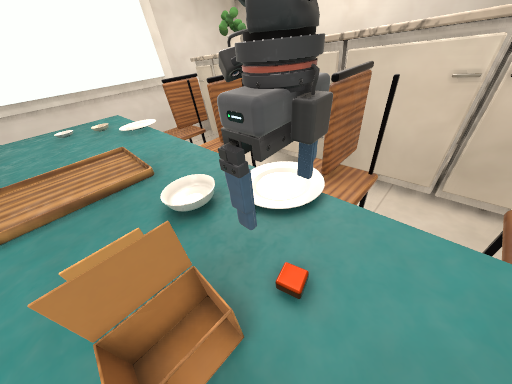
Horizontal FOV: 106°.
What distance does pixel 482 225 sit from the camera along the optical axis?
1.303m

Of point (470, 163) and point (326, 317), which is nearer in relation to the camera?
point (326, 317)

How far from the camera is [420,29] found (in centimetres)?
114.6

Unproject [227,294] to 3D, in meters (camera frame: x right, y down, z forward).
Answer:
(-0.052, 0.188, 0.353)

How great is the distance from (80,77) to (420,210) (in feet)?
12.169

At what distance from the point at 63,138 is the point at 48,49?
142.7 cm

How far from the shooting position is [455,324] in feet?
0.913

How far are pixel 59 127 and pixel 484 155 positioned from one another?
4011 mm

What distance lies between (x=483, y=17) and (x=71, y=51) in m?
3.455

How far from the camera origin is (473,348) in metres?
0.256

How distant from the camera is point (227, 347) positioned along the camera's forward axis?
0.941 ft

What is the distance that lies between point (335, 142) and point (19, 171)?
1.658 meters

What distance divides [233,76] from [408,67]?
1.580m

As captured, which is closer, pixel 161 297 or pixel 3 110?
pixel 161 297

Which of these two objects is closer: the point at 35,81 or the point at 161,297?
the point at 161,297

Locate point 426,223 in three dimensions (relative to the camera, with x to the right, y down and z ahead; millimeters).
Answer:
(1217, 225, 1372)

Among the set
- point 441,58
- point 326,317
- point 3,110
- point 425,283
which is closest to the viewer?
point 326,317

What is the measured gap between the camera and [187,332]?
30.9 centimetres

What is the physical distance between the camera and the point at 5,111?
6.527ft

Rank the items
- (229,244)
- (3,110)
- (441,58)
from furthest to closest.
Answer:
(3,110) → (441,58) → (229,244)

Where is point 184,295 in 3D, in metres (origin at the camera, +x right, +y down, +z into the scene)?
(-0.115, 0.167, 0.310)

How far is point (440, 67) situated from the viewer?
1.143 metres

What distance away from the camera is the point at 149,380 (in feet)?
0.877
